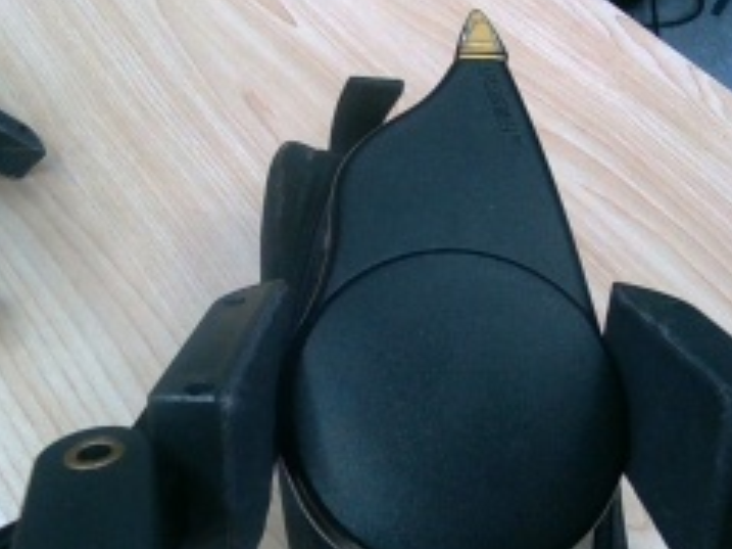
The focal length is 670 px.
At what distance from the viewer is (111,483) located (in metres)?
0.060

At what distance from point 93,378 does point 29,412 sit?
0.023 meters

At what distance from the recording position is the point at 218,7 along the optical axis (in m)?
0.366

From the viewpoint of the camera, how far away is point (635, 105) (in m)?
0.371

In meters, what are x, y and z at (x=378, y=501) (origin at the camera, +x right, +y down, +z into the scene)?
(0.001, 0.026, 0.075)

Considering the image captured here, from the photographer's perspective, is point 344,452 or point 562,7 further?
point 562,7

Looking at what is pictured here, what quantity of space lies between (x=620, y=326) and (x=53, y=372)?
0.204 metres

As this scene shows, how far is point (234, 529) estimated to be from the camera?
0.225ft

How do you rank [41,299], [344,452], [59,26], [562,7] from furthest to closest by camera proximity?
[562,7]
[59,26]
[41,299]
[344,452]

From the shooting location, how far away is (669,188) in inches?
13.18

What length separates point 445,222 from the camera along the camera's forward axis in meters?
0.090

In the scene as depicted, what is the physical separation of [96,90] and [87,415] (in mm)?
165

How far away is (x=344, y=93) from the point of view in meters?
0.221

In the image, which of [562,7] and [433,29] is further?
[562,7]

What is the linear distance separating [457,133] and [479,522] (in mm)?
53

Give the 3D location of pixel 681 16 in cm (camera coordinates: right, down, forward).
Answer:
(76.8, -62.5, 162.8)

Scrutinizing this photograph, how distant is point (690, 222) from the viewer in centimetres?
32.2

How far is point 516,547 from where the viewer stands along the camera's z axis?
7.4cm

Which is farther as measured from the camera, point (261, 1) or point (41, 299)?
point (261, 1)

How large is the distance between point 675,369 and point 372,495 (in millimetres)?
37

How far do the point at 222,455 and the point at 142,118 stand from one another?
273mm

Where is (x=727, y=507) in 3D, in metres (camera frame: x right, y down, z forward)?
(0.037, 0.024, 0.067)

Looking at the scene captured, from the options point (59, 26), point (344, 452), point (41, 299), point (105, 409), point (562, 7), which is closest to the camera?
point (344, 452)
